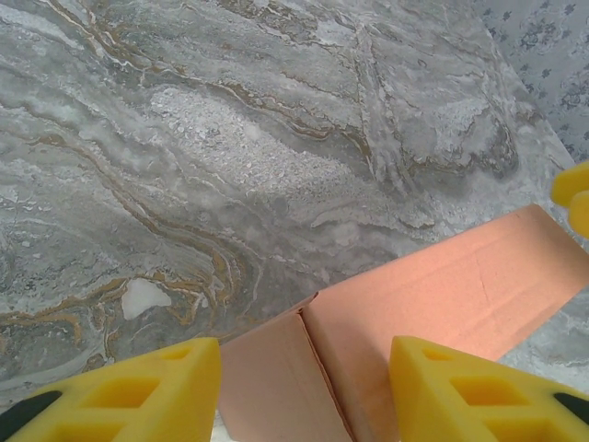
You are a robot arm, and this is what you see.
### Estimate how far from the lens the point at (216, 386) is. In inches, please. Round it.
Estimated at 4 inches.

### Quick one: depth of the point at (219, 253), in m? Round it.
Looks like 0.20 meters.

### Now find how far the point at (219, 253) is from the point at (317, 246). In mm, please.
I'd say 65 millimeters.

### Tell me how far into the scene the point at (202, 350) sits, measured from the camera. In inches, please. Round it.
Its depth is about 3 inches.

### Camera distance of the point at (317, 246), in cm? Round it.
Depth: 23 centimeters.

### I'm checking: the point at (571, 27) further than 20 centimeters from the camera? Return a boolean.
true

